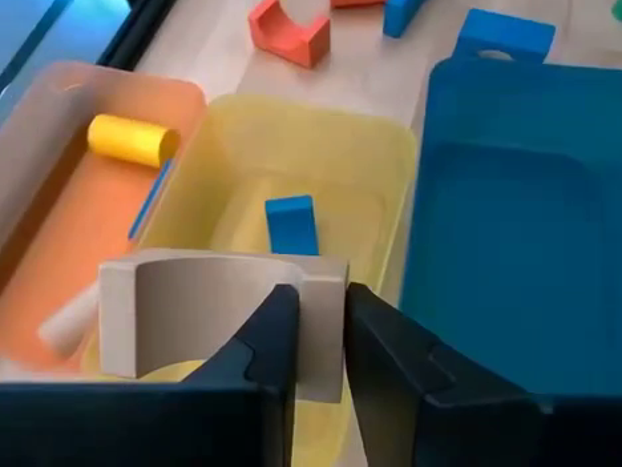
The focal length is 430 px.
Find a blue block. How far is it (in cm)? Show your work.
Position in the image: (290, 224)
Opposite edges: (267, 229), (316, 224)
Apparent span = sqrt((316 - 267)**2 + (229 - 224)**2) = 49 px
True span ~ 3.0 cm
Distance from the camera = focal length * true span / apparent span = 430 * 3.0 / 49 = 26.3 cm
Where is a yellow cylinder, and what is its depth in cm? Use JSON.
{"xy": [129, 139], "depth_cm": 30.3}
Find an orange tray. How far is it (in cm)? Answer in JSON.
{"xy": [1, 228], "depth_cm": 28.9}
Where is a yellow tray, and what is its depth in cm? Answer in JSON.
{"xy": [380, 140], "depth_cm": 24.9}
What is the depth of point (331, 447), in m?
0.230
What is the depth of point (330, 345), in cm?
9.4
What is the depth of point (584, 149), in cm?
27.5
